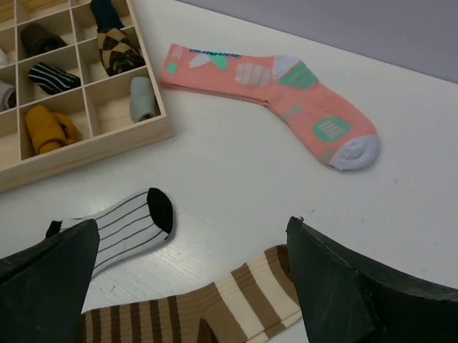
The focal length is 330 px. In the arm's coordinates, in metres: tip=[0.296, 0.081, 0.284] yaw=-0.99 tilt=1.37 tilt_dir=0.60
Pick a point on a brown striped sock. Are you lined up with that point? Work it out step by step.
Brown striped sock: pixel (191, 336)
Going straight down, the gripper lands at: (230, 310)
Offset right in the image ≈ -0.045 m
Offset up in the image ≈ -0.029 m
Image right, in the arm's axes = (cos(yaw), sin(yaw)) = (cos(-0.99), sin(-0.99)) = (0.549, -0.836)
Image up, in the arm's axes = (-sin(yaw), cos(yaw)) = (0.836, 0.549)
Move = offset right × image right + offset up × image up = -0.045 × (0.549, -0.836) + (-0.029) × (0.836, 0.549) = (-0.049, 0.022) m
New position = tip + move = (0.296, 0.081) + (-0.049, 0.022) = (0.247, 0.103) m
Length of the move = √((-0.049)² + 0.022²) = 0.054 m
Lined up (within 0.02 m)? 0.054 ≥ 0.02, so no
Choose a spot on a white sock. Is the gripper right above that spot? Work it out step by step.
White sock: pixel (135, 225)
Going straight down, the gripper lands at: (230, 310)
Offset right in the image ≈ -0.126 m
Offset up in the image ≈ 0.112 m
Image right, in the arm's axes = (cos(yaw), sin(yaw)) = (cos(-0.99), sin(-0.99)) = (0.549, -0.836)
Image up, in the arm's axes = (-sin(yaw), cos(yaw)) = (0.836, 0.549)
Move = offset right × image right + offset up × image up = -0.126 × (0.549, -0.836) + 0.112 × (0.836, 0.549) = (0.024, 0.167) m
New position = tip + move = (0.296, 0.081) + (0.024, 0.167) = (0.320, 0.248) m
Length of the move = √(0.024² + 0.167²) = 0.169 m
Lined up (within 0.02 m)? 0.169 ≥ 0.02, so no
